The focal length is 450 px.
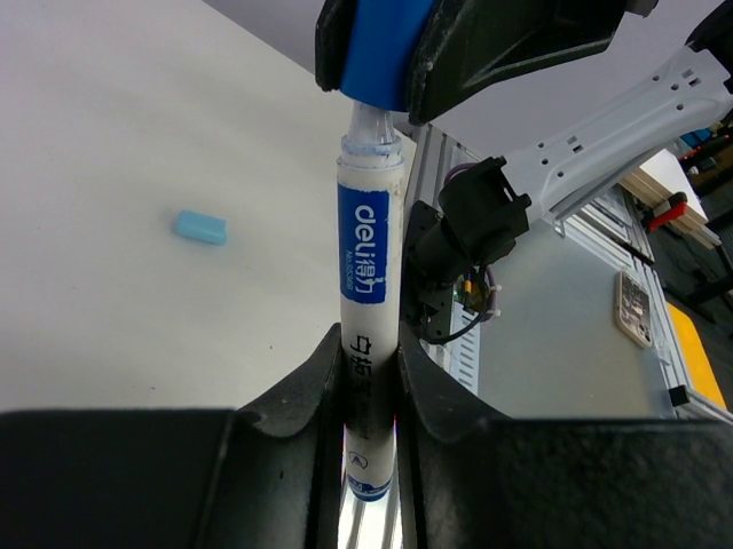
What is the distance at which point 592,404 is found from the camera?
22.65 inches

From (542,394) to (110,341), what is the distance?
0.456m

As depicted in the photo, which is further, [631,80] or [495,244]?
[631,80]

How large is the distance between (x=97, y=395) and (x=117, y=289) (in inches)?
3.21

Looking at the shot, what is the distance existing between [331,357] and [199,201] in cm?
35.8

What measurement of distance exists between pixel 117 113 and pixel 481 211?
359 millimetres

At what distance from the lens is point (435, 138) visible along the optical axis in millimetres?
723

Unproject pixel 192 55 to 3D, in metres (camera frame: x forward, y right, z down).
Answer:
(0.523, -0.211, -0.260)

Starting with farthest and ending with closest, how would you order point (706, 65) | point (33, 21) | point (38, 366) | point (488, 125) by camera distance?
point (488, 125)
point (33, 21)
point (706, 65)
point (38, 366)

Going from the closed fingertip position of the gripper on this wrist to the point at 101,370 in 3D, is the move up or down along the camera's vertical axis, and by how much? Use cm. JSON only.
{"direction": "down", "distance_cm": 4.6}

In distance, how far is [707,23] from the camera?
379 mm

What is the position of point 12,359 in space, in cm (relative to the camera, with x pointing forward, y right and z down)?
(28.3, -23.0, 5.3)

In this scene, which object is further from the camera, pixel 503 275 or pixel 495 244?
pixel 503 275

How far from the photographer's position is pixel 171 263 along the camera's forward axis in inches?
14.72

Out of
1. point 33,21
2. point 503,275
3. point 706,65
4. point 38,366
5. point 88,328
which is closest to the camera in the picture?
point 38,366

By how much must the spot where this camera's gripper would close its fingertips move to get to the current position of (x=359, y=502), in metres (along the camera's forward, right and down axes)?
(0.204, -0.009, 0.161)

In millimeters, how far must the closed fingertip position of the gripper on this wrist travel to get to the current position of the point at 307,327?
271

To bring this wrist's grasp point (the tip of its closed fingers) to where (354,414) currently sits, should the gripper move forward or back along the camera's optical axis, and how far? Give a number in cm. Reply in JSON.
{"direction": "back", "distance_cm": 2.2}

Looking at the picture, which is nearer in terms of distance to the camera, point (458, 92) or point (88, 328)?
point (458, 92)

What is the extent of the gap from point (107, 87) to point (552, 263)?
0.635m

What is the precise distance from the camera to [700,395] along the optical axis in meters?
0.682

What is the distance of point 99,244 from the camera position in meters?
0.350

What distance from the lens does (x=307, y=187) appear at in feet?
1.670

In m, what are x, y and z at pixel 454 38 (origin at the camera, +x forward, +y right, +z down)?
(0.076, 0.014, -0.041)

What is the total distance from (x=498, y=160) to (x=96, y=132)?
37.1 cm

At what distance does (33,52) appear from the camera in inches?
16.17

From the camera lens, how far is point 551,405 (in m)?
0.533
